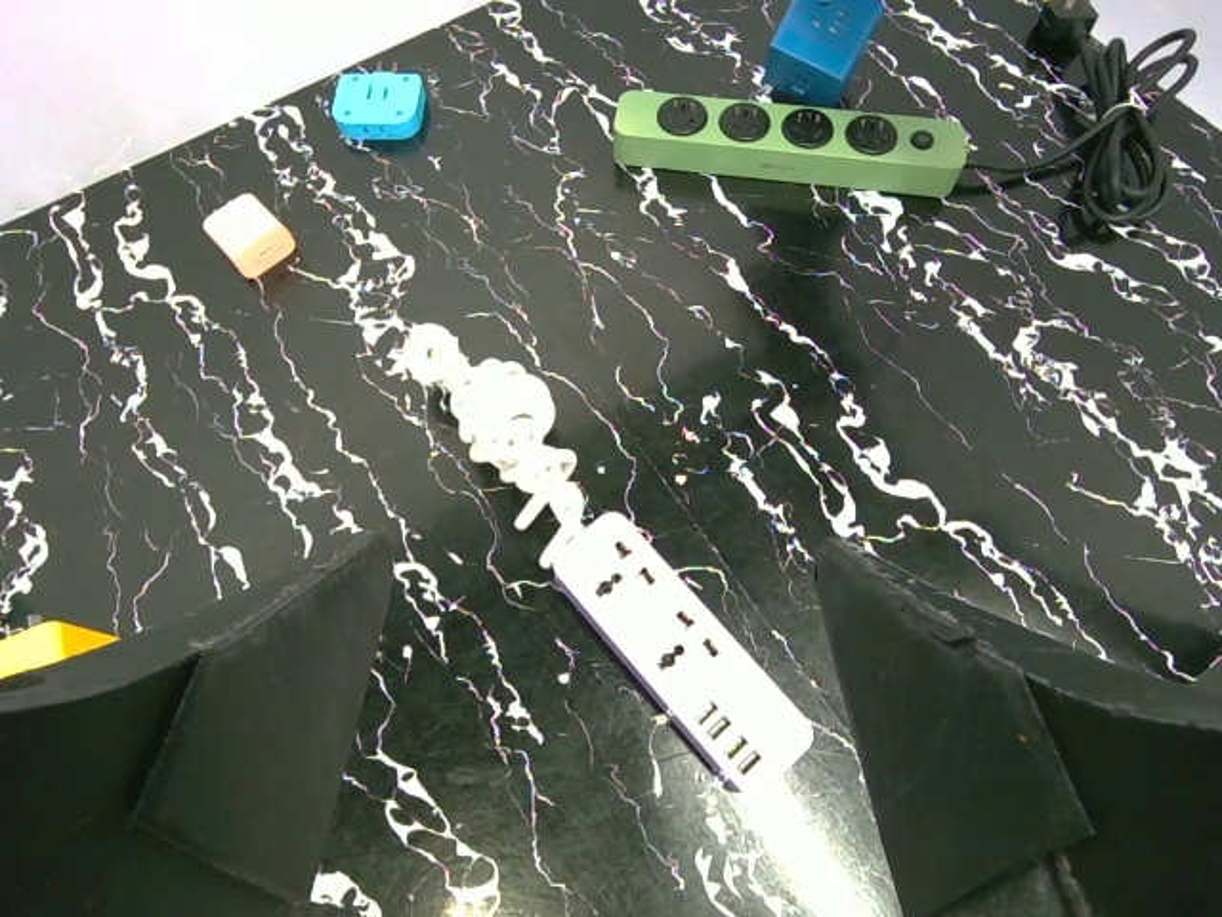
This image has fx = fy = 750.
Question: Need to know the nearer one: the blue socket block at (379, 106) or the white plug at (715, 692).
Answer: The white plug, I think.

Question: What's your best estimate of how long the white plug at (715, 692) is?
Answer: It's 156 mm long.

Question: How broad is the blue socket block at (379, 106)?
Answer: Looks like 71 mm.

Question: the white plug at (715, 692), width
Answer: Around 50 mm across.

